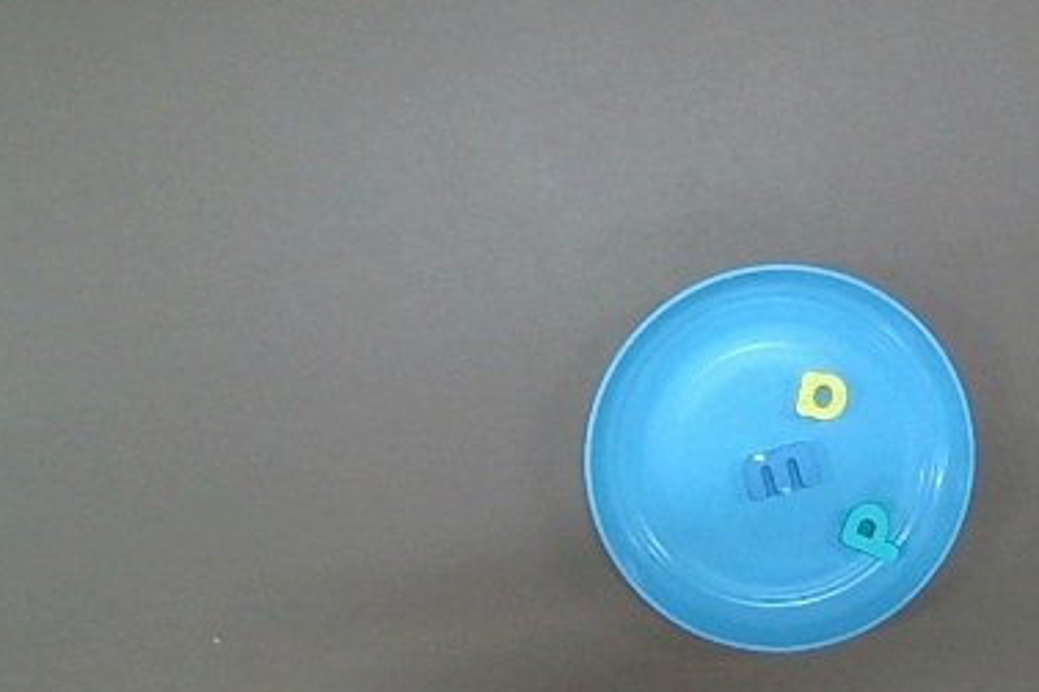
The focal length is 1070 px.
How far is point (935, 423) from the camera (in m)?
0.55
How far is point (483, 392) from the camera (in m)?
0.56
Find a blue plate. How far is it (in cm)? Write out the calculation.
Location: (778, 434)
Edge pixels: (588, 457), (974, 457)
Apparent size = 974 − 588 = 386 px
Real size ≈ 19.6 cm
Depth = focal length × real size / apparent size = 1070 × 19.6 / 386 = 54.3 cm
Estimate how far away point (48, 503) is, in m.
0.56
